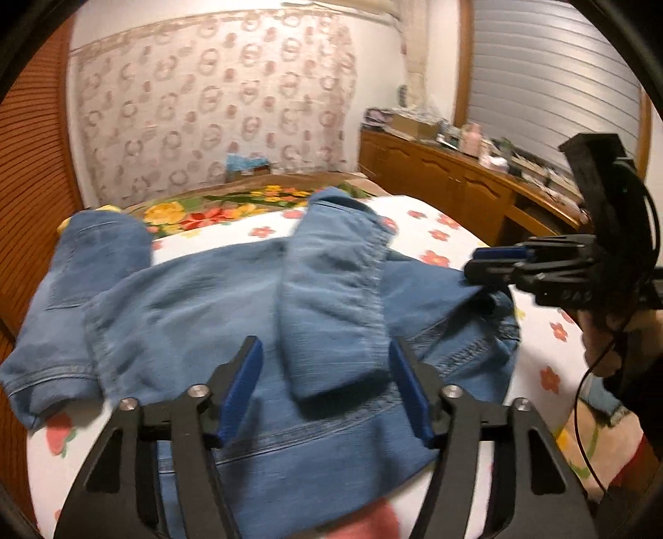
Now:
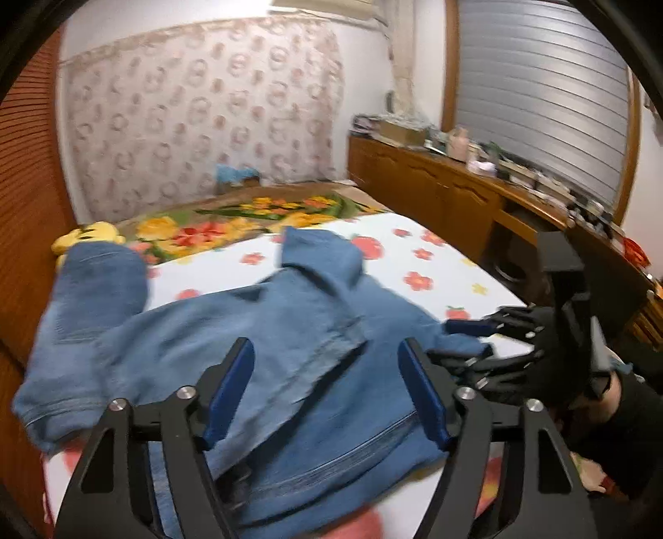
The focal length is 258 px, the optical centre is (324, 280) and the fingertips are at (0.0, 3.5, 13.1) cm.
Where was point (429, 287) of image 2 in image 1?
[446, 266]
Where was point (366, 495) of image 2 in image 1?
[379, 488]
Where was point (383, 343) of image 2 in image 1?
[404, 321]
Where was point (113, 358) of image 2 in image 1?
[103, 321]
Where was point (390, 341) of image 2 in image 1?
[410, 320]
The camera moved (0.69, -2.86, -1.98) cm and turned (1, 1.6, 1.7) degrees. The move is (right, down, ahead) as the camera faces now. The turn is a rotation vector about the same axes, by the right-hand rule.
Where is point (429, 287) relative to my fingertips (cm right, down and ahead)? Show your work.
In image 1: (446, 266)
Lens distortion: too large to triangulate
Depth ≈ 34.9 cm
Right of the camera ≈ 15.1 cm
Down from the camera ≈ 0.9 cm
Offset = (right, down, depth) − fingertips = (15.1, 0.9, 34.9) − (0.0, 3.5, 13.1) = (15.1, -2.6, 21.8) cm
Would closing now pinch that exact spot? no
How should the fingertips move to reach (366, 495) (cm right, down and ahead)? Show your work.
In image 1: (379, 488)
Lens distortion: too large to triangulate
Depth ≈ 13.2 cm
Right of the camera ≈ 2.9 cm
Down from the camera ≈ 15.1 cm
Offset = (right, down, depth) − fingertips = (2.9, 15.1, 13.2) − (0.0, 3.5, 13.1) = (2.9, 11.6, 0.1) cm
Would closing now pinch that exact spot? no
